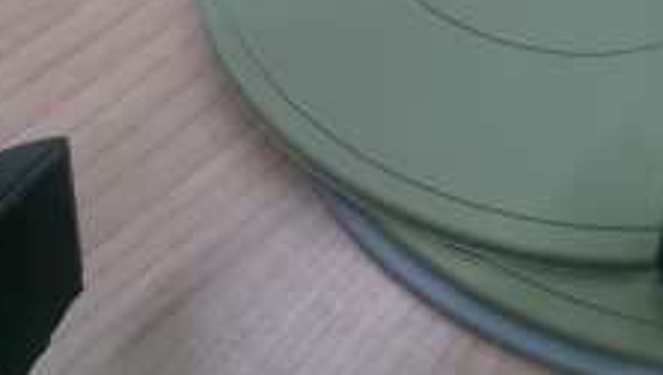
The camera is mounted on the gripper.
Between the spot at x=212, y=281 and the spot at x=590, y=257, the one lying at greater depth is the spot at x=212, y=281.
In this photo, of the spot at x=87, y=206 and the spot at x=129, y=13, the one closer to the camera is the spot at x=87, y=206.
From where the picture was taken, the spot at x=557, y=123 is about 0.102 meters away.
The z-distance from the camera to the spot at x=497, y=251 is 0.108 meters.
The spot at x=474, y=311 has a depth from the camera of 0.111 meters.
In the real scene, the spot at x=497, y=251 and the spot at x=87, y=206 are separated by 0.078 meters, point to point.
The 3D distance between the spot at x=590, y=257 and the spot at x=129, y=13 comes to 0.114 meters.
